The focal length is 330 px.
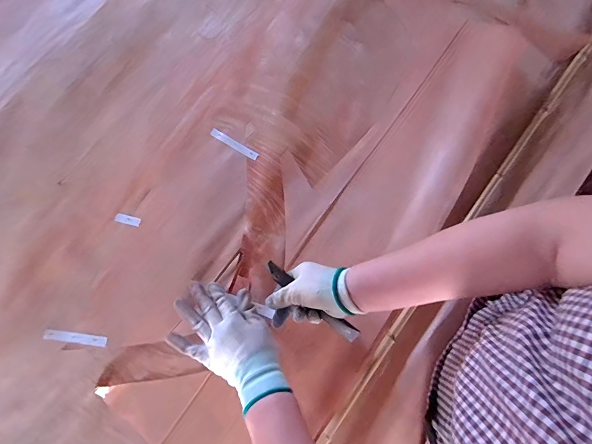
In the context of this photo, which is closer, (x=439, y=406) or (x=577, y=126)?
(x=439, y=406)

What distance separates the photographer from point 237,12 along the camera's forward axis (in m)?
0.63

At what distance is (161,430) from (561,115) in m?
0.82

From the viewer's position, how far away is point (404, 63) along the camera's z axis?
1.996ft

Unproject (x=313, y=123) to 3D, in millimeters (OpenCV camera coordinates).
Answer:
(30, -169, 575)

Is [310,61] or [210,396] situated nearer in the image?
[210,396]

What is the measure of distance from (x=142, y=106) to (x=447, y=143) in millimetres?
517

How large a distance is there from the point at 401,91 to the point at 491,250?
14.41 inches

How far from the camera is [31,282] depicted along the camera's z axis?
515 millimetres

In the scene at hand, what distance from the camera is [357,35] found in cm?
62.9

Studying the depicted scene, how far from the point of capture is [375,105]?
23.09 inches

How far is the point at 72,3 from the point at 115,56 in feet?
0.50

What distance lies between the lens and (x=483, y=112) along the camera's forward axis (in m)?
0.57

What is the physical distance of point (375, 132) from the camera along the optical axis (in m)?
0.57

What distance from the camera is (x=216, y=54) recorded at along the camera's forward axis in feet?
2.00

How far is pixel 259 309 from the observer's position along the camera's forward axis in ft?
1.61

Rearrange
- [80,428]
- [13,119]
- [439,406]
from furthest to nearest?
[13,119], [80,428], [439,406]

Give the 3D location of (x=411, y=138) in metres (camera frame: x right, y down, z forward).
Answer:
(0.194, -0.139, 0.560)

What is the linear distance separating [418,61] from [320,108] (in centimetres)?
20.6

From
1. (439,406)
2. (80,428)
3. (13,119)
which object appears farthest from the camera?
(13,119)

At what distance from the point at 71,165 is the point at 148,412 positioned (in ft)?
1.32

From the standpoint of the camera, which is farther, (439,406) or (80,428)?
(80,428)

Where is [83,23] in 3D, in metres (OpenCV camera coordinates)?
(-0.401, -0.374, 0.630)
